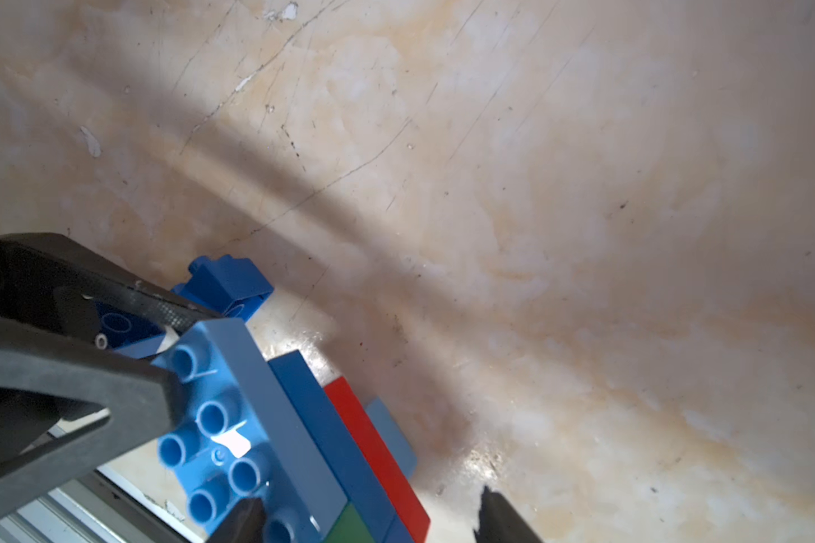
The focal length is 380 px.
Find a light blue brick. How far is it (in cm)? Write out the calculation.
Position in the image: (237, 403)
Opposite edges: (179, 481), (295, 412)
Apparent size = sqrt((295 - 179)^2 + (481 - 412)^2) = 135 px
Actual size: about 3.7 cm
Depth = focal length * actual size / apparent size = 380 * 3.7 / 135 = 10.4 cm
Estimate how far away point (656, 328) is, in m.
0.142
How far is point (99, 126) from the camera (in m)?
0.190
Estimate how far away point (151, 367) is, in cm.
9.7
